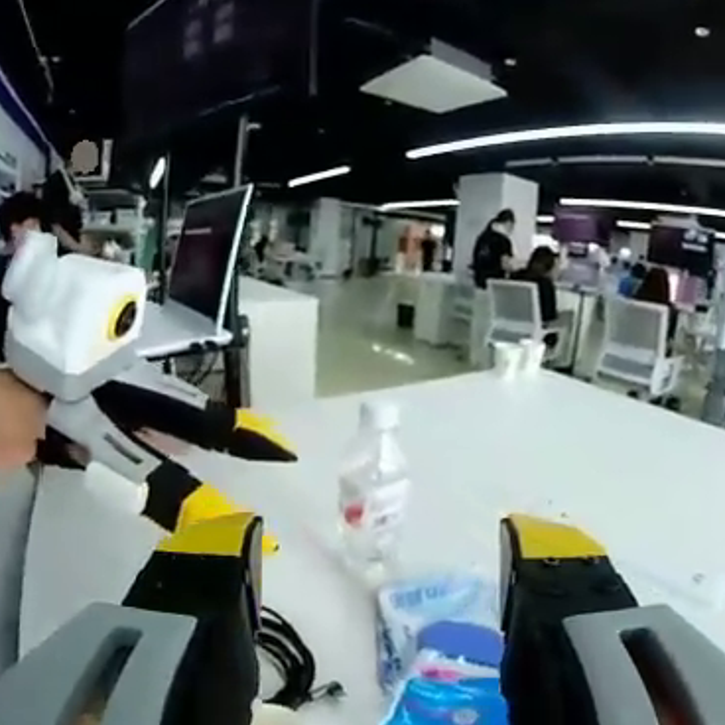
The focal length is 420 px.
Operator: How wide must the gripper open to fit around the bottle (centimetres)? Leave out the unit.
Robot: 5.9
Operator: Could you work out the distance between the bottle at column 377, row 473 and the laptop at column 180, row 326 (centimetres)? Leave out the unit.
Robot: 50.6
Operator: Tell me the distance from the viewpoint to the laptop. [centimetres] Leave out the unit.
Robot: 67.3
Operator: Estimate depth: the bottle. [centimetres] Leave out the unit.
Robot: 32.8
